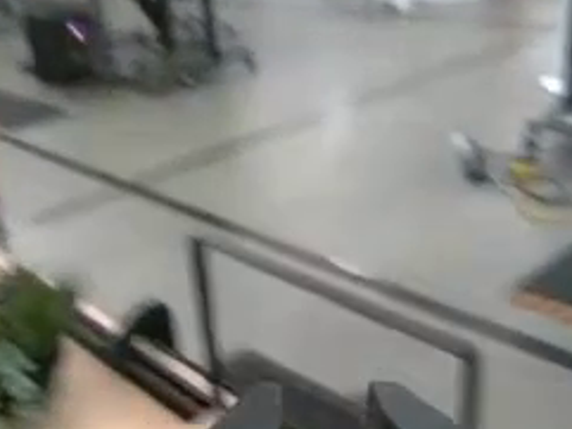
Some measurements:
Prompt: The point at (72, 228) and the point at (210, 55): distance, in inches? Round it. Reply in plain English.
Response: Going straight from the point at (72, 228) to the point at (210, 55) covers 86 inches.

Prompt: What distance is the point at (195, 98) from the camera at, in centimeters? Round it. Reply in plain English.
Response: In camera coordinates, the point at (195, 98) has a depth of 487 centimeters.

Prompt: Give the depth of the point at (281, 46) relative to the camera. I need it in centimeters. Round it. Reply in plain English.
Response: In this image, the depth of the point at (281, 46) is roughly 543 centimeters.

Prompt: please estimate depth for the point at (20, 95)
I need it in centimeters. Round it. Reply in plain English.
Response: The camera sees the point at (20, 95) at a depth of 491 centimeters.

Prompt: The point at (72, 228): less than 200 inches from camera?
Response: Yes

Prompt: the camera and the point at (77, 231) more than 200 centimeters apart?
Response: Yes

